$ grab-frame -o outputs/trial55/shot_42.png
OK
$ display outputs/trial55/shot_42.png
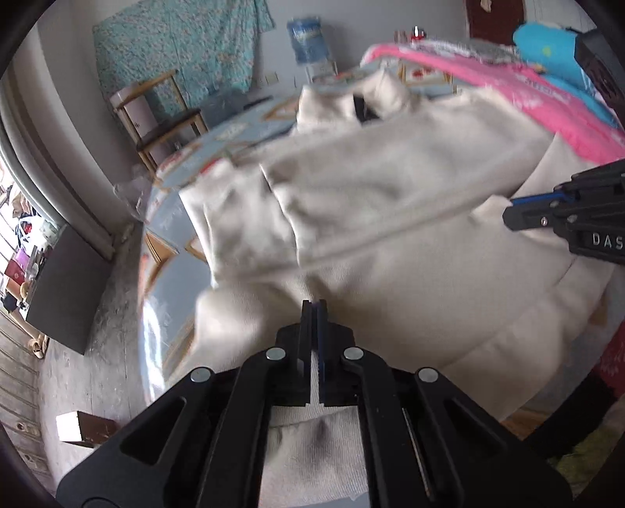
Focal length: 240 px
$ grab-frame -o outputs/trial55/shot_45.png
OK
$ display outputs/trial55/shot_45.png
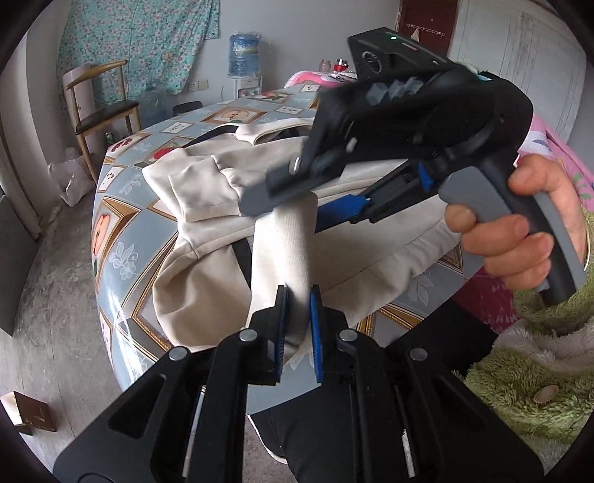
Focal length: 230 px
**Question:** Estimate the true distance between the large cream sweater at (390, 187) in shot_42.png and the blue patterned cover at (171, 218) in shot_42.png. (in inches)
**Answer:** approx 10.4 in

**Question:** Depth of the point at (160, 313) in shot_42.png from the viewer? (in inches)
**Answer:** It's about 7.3 in away.

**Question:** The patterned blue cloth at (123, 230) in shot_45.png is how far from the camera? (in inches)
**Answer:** The depth is 8.9 in.

